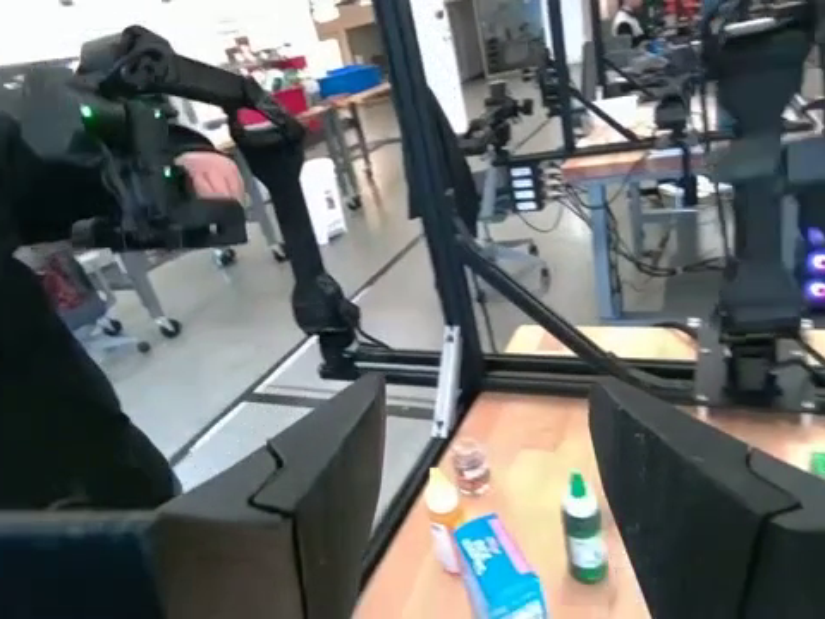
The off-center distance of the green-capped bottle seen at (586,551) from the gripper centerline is 117 mm to the right.
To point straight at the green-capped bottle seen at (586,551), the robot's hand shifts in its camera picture down.
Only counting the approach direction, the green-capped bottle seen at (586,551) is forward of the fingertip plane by 285 mm.
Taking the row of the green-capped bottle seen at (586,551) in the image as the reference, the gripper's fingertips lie above it.
